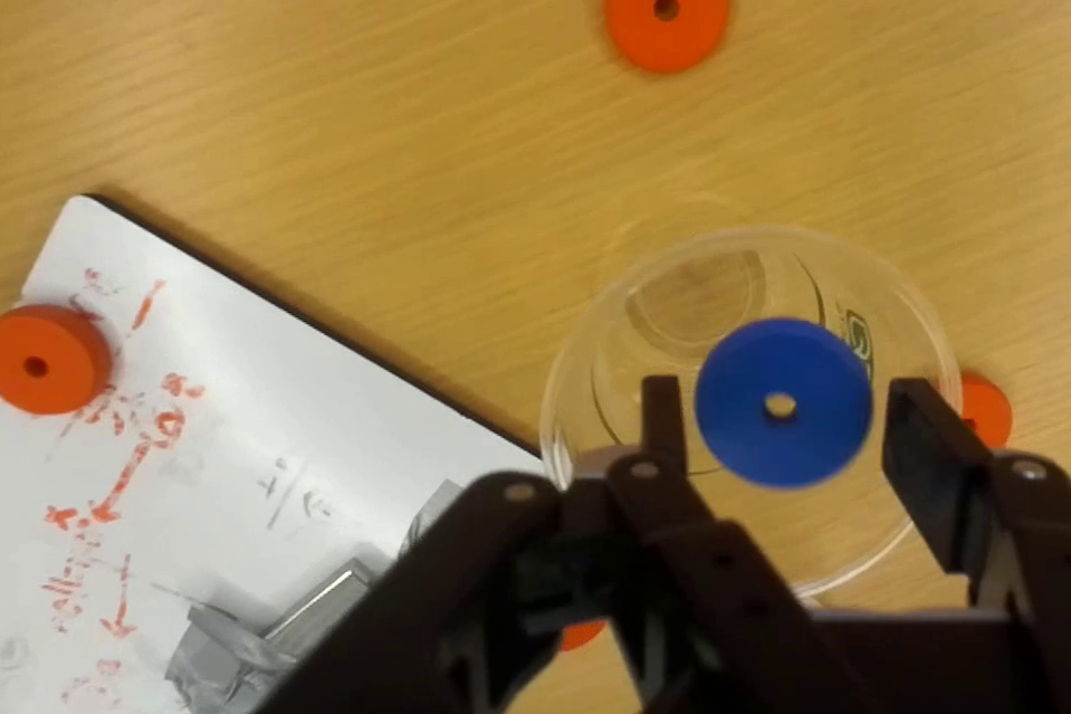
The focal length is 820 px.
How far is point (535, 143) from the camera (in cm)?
26.6
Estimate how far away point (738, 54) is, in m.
0.259
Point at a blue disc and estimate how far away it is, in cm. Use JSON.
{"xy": [783, 439], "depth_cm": 16.1}
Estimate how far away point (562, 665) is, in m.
0.336
